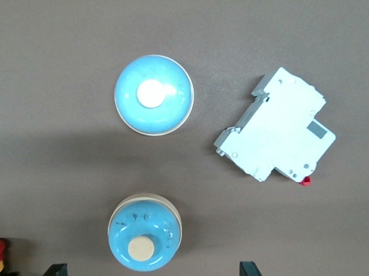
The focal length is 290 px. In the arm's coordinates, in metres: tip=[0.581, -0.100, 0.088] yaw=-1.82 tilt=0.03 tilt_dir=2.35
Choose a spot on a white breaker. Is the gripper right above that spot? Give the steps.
White breaker: pixel (276, 125)
Going straight down, the gripper lands at: (158, 229)
Gap right in the picture ≈ 0.087 m
Gap up in the picture ≈ 0.078 m
Picture right, in the arm's axes = (cos(yaw), sin(yaw)) = (cos(-1.82), sin(-1.82)) = (-0.247, -0.969)
Picture up, in the arm's axes = (-sin(yaw), cos(yaw)) = (0.969, -0.247)
Move = gap right × picture right + gap up × picture up = 0.087 × (-0.247, -0.969) + 0.078 × (0.969, -0.247) = (0.054, -0.104) m
Goal = tip + move = (0.581, -0.100) + (0.054, -0.104) = (0.635, -0.204) m
Distance to move = √(0.054² + (-0.104)²) = 0.117 m
Lined up (within 0.02 m)? 0.117 ≥ 0.02, so no
